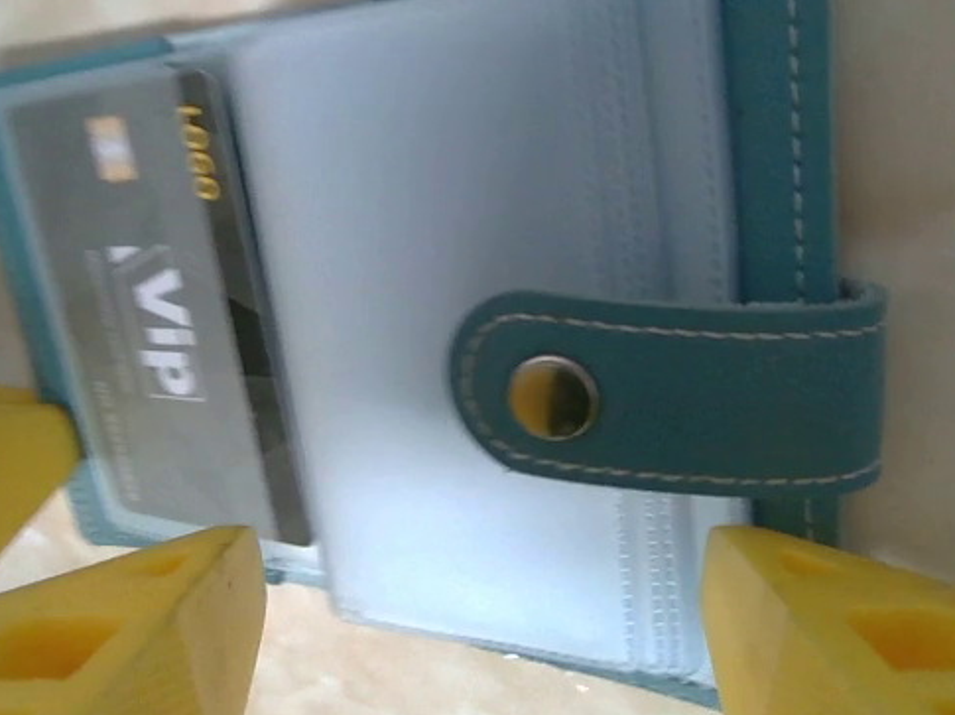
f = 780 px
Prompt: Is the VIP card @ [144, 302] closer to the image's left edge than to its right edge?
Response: Yes

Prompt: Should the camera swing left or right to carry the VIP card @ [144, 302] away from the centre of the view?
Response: Right

